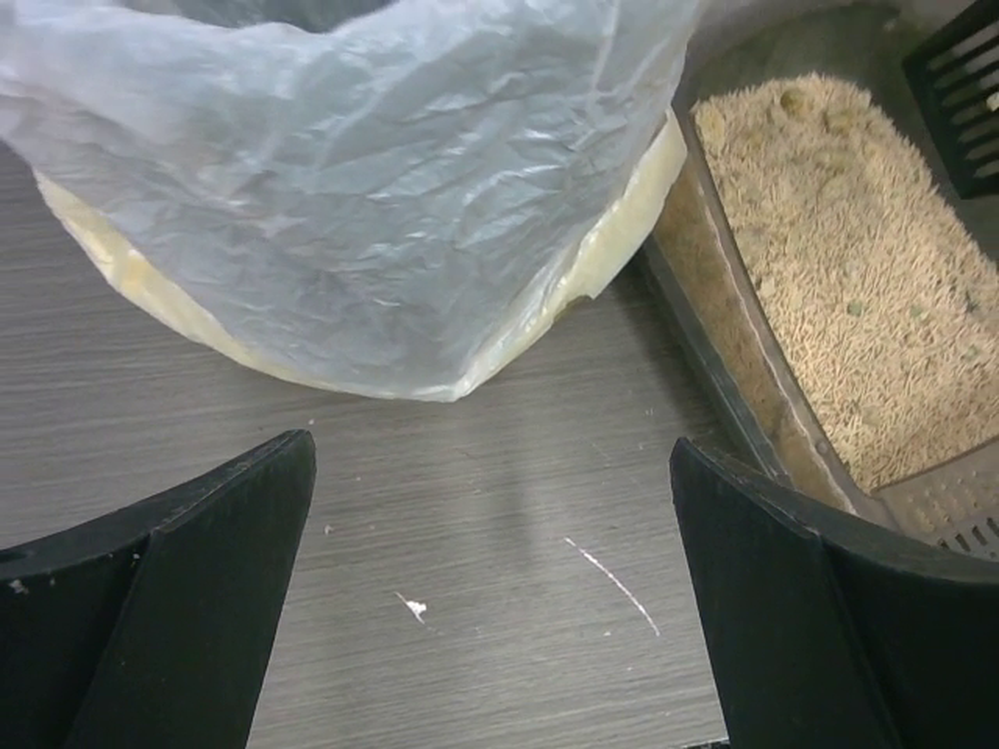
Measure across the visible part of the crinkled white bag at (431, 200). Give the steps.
True size ≈ 29.1 cm
Endpoints: (49, 200), (662, 200)
Size in the image = 662 − 49 = 613 px
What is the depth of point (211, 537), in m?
0.10
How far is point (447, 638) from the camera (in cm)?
35.1
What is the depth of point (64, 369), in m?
0.36
